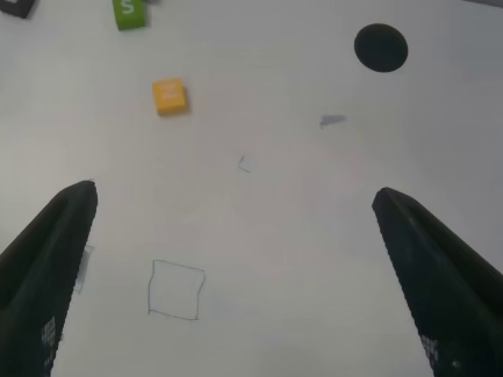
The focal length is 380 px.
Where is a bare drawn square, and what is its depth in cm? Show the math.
Location: (178, 280)
Opposite edges: (170, 315), (180, 265)
Span in the image = √((180 − 170)² + (315 − 265)²) = 51 px
Real span ≈ 4.7 cm
Distance = focal length × real span / span in the image = 380 × 4.7 / 51 = 35.0 cm
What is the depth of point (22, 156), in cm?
37.1
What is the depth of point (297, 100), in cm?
39.1
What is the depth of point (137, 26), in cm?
39.6
